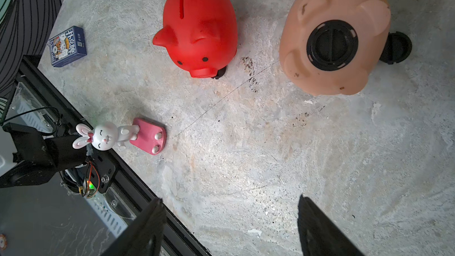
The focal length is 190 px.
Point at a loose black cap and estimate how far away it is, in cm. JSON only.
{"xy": [394, 48], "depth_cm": 23.7}
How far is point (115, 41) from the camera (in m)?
0.391
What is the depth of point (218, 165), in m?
0.314
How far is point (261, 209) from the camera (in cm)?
29.2
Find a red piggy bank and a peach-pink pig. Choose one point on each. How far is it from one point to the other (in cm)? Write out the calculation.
Red piggy bank: pixel (199, 24), depth ≈ 22.4 cm
Peach-pink pig: pixel (332, 7), depth ≈ 17.3 cm
Difference in the image plane ≈ 12.9 cm
Depth difference = 22.4 − 17.3 = 5.1 cm
Total distance = √(difference in the image plane² + depth difference²) = √(12.9² + 5.1²) = 13.9 cm
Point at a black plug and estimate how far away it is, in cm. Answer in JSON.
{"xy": [332, 45], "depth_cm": 18.1}
